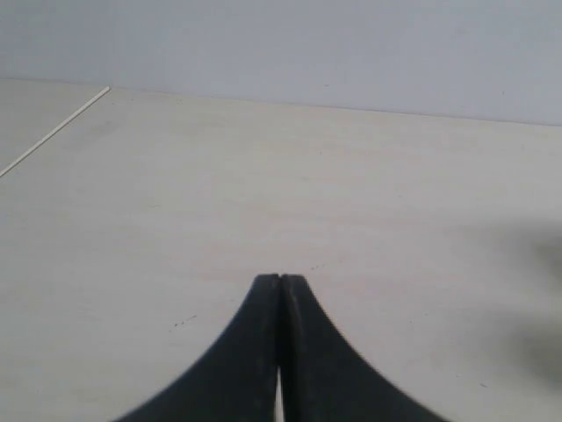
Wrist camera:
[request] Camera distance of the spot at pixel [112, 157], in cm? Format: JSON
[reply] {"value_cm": 51.7}
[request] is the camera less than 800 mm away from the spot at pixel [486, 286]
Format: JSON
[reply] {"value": true}
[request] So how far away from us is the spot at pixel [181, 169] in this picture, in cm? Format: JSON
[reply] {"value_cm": 50.2}
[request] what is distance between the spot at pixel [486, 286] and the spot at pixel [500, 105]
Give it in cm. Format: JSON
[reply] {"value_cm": 36.8}
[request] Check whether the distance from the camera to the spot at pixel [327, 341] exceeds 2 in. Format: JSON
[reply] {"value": true}
